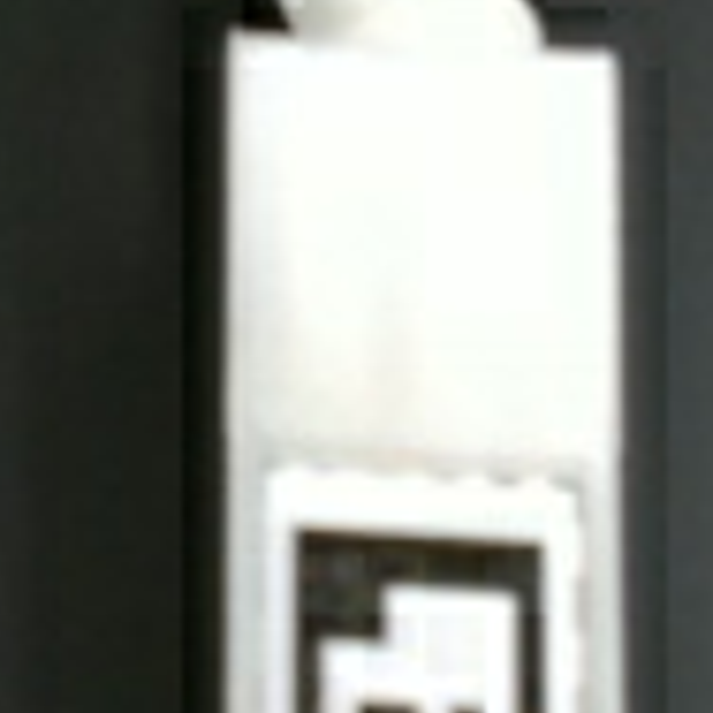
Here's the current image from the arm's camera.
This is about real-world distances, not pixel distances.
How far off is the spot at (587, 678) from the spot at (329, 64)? Just about 1.4 inches.
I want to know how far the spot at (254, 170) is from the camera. Looks like 3.8 inches.
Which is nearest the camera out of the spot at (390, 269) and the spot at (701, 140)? Should be the spot at (390, 269).
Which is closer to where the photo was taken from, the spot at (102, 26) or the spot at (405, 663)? the spot at (405, 663)
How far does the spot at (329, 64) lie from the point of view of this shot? The camera is 3.9 inches from the spot at (329, 64).
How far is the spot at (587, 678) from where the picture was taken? Estimated at 3.7 inches.
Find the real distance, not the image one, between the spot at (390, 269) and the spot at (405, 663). About 0.7 inches.
